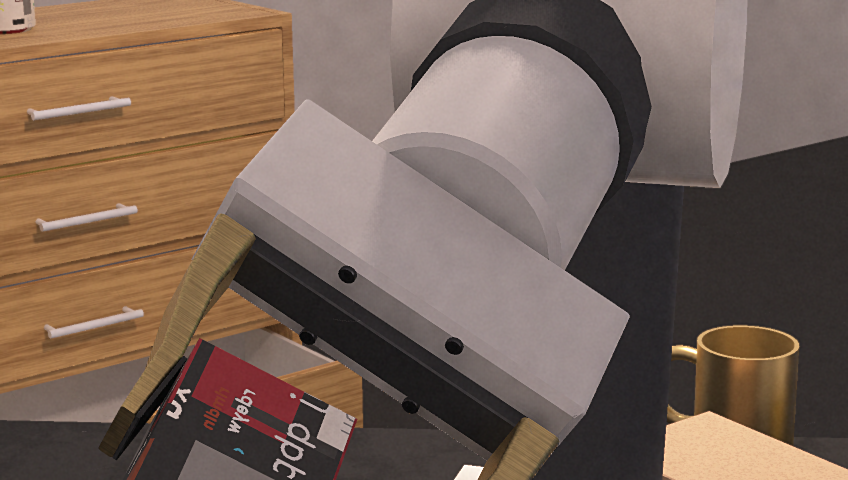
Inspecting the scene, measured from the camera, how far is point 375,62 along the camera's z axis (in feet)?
12.583

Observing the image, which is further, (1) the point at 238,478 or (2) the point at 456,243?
(2) the point at 456,243

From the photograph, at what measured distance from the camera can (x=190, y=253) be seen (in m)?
2.387

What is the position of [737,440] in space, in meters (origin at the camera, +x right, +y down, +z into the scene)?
(0.195, 0.125, 1.040)

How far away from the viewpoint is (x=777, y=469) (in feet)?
3.275

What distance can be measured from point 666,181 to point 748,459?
1.525ft

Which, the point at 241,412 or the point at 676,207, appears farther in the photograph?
the point at 676,207

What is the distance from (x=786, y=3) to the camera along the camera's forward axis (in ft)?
15.341

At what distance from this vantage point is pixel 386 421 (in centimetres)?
292.4

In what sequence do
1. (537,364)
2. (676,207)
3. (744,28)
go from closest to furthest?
(537,364) → (744,28) → (676,207)

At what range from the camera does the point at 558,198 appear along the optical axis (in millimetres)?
481

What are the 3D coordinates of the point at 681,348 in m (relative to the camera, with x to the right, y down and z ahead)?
(0.179, 0.076, 1.165)

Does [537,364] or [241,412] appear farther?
[537,364]

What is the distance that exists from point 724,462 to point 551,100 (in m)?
0.555

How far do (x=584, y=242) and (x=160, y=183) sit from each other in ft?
5.425

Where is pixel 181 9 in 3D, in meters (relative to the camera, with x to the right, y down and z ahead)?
(-0.357, -0.339, 2.461)

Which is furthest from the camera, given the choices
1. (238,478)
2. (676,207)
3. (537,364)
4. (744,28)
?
(676,207)

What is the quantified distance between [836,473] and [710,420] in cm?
10.2

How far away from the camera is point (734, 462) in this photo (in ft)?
3.308

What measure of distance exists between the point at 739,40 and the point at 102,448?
1.025 feet

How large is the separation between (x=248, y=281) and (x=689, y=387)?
268.1 cm

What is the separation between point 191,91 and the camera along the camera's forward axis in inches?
91.67

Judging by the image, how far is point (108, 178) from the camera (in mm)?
2278
